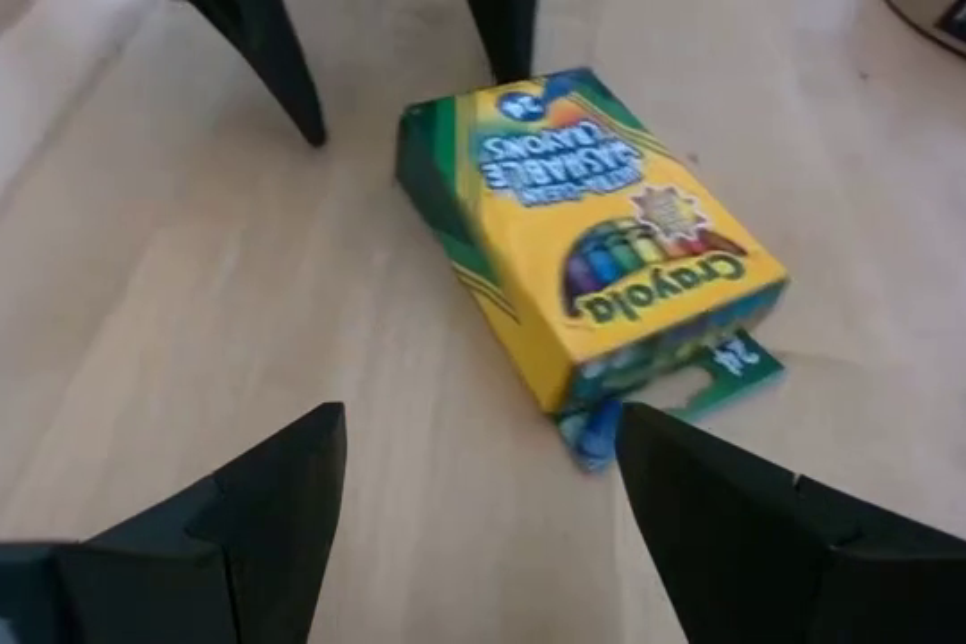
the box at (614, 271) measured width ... 0.074 m
